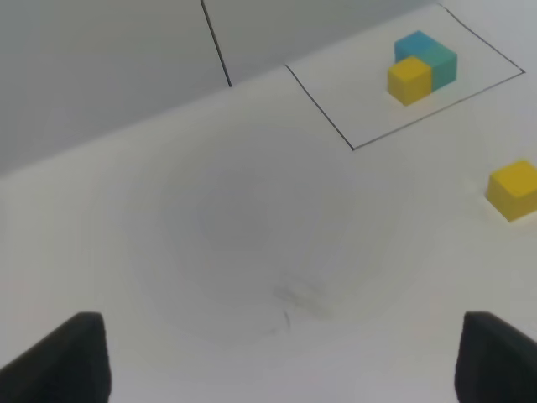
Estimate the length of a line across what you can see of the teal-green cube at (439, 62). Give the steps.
Actual size ≈ 4.8 cm
Opposite edges: (432, 46), (449, 83)
Size in the image = sqrt((449 - 432)^2 + (83 - 46)^2) = 41 px
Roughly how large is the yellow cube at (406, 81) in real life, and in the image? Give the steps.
Actual size ≈ 5.2 cm
Opposite edges: (388, 91), (431, 70)
Size in the image = sqrt((431 - 388)^2 + (91 - 70)^2) = 48 px
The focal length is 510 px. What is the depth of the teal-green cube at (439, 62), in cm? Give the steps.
Distance from the camera = focal length * actual size / size in the image = 510 * 4.8 / 41 = 59.7 cm
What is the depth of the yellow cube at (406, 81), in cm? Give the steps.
Distance from the camera = focal length * actual size / size in the image = 510 * 5.2 / 48 = 55.2 cm
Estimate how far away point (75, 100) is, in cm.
65.5
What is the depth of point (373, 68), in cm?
64.5
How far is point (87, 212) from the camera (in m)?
0.598
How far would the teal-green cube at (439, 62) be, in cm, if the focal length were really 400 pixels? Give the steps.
Distance from the camera = focal length * actual size / size in the image = 400 * 4.8 / 41 = 46.8 cm
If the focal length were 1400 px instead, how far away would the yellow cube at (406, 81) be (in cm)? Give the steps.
Distance from the camera = focal length * actual size / size in the image = 1400 * 5.2 / 48 = 151.7 cm
